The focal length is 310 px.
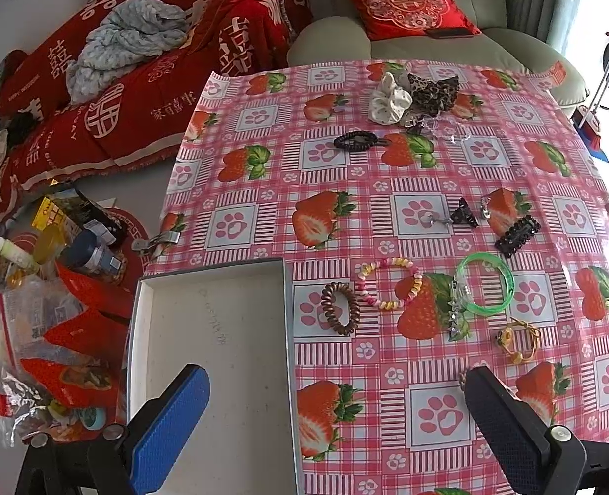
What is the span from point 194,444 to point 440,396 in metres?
0.284

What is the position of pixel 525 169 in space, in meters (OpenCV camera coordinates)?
(0.338, -0.133, 0.374)

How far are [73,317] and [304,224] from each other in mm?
440

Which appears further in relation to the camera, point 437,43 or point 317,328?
point 437,43

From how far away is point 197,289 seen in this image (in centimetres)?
38.0

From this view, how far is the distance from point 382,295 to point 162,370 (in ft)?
0.953

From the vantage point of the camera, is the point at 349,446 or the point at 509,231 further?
the point at 509,231

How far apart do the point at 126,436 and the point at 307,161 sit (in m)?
0.436

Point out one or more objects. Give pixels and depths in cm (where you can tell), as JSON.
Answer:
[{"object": "yellow flower bracelet", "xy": [521, 339]}, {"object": "white open box", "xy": [214, 366], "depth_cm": 32.7}, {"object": "green bangle", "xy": [486, 280]}, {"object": "bead bracelet", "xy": [389, 282]}, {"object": "brown coil tie", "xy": [341, 308]}]

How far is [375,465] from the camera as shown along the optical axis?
24.9 centimetres

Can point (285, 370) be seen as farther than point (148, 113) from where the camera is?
No

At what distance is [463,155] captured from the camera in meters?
0.410

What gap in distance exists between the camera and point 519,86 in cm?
48.1

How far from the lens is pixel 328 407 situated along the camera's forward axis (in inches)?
11.33

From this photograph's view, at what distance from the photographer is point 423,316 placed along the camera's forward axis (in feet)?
1.024

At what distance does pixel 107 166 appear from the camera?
4.310 ft

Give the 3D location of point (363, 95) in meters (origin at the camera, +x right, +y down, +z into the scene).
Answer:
(0.102, -0.288, 0.517)

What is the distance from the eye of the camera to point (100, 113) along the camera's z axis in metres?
1.088
